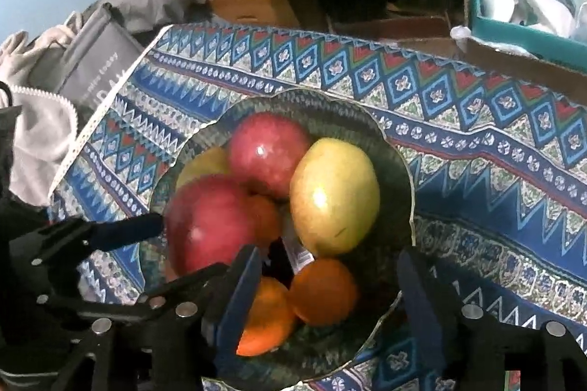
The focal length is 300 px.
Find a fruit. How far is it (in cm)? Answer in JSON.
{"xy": [334, 190], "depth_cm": 18.5}
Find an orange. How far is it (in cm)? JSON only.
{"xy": [323, 292], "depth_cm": 18.0}
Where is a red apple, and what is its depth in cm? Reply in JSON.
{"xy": [209, 223], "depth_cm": 15.5}
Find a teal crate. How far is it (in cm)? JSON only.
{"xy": [496, 31], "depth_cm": 29.7}
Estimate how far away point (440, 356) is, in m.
0.065
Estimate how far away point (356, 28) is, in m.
0.662
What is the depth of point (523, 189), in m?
0.184
